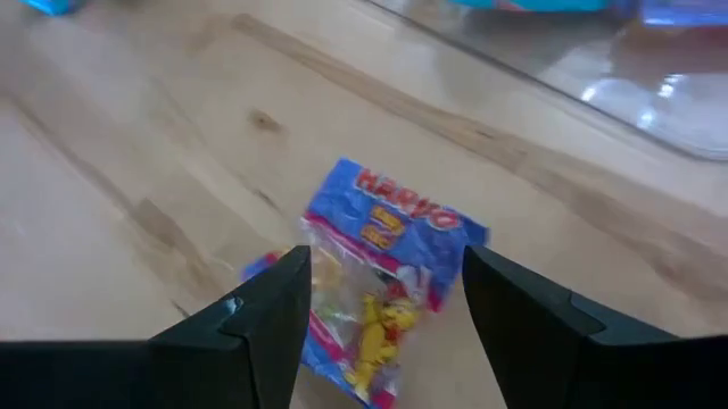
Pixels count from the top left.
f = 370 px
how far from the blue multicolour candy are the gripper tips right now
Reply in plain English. Around 2.1 cm to the blue multicolour candy.
